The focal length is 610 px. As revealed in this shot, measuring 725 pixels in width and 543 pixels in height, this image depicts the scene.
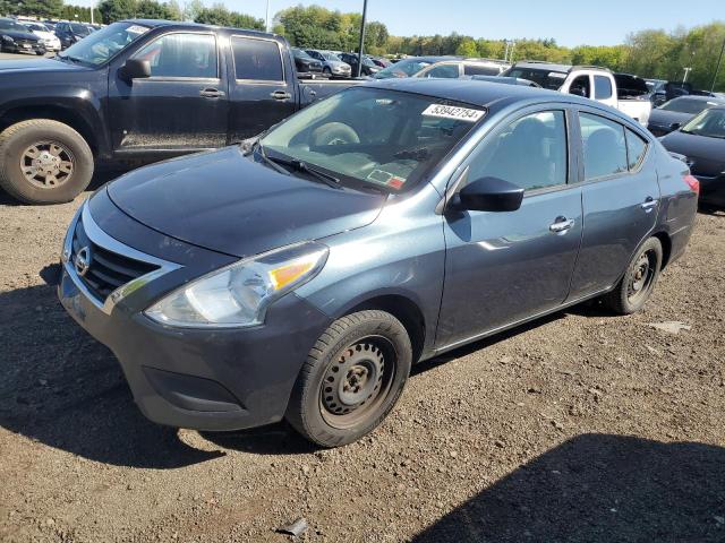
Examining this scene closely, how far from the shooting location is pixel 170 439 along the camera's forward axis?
293 centimetres

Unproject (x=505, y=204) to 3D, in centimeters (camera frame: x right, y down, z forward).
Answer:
(72, -34, 308)

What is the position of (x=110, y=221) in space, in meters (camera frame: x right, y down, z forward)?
(-1.18, -0.24, 2.88)

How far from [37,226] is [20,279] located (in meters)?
1.29

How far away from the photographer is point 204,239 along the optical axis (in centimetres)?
262

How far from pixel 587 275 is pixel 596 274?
0.14 meters

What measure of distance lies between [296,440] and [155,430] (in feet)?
2.24

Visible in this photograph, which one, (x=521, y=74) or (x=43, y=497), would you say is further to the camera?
(x=521, y=74)

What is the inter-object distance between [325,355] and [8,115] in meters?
4.89

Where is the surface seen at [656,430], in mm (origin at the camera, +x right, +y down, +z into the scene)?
(1670, 904, 3480)

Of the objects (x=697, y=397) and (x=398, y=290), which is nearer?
(x=398, y=290)

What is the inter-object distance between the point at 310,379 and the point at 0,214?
178 inches

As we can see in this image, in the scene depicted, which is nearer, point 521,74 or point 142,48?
point 142,48

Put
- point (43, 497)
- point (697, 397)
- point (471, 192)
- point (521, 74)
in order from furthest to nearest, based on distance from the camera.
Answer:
1. point (521, 74)
2. point (697, 397)
3. point (471, 192)
4. point (43, 497)

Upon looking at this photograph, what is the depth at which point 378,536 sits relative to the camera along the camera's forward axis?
2.50 meters

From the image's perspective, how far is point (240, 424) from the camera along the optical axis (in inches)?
102

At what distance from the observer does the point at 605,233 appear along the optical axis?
4.12 metres

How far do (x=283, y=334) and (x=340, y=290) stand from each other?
0.32 meters

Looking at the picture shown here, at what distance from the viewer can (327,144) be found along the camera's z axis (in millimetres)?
3725

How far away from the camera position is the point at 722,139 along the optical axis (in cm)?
973

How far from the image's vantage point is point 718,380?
413 cm

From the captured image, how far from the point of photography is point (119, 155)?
21.3 ft

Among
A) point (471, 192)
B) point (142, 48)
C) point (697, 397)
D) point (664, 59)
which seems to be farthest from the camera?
point (664, 59)
